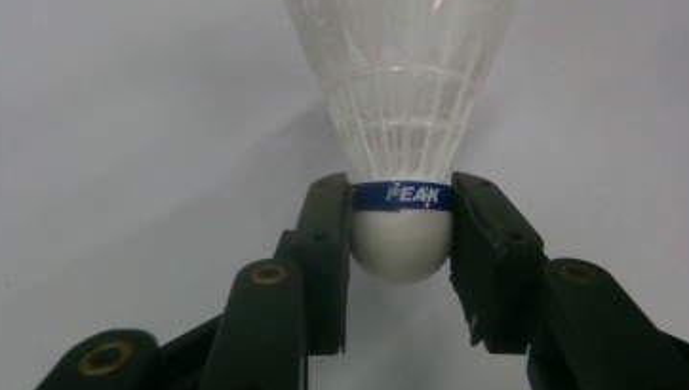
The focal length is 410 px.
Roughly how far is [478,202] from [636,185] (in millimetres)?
134

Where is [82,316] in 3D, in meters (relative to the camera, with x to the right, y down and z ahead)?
(-0.072, 0.034, 0.116)

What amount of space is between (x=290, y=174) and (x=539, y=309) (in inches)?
3.75

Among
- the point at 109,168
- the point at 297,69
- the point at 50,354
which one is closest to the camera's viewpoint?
the point at 50,354

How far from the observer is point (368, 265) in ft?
0.28

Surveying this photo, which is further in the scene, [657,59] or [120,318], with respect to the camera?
[657,59]

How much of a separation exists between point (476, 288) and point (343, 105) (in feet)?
0.14

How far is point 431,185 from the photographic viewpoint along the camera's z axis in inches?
3.12

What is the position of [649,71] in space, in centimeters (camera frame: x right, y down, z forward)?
(15.9, -6.4, 20.5)

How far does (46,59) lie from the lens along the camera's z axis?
0.14 m

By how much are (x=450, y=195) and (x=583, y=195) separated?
4.36 inches

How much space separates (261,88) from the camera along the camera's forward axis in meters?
0.16

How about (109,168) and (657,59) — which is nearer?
(109,168)

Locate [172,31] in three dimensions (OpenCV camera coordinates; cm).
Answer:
(-6.6, -6.3, 15.9)

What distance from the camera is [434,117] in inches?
2.93

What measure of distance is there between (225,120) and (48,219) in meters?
0.06

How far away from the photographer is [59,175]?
0.13 meters

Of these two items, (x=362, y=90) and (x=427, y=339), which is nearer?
(x=362, y=90)

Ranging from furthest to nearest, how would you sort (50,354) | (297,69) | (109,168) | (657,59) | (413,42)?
1. (657,59)
2. (297,69)
3. (109,168)
4. (50,354)
5. (413,42)

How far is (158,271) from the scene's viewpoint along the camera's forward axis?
12.5 centimetres

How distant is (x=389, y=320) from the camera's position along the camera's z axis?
0.13 metres

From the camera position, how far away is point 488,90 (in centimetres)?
17.8

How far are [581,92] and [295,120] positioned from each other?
0.448ft
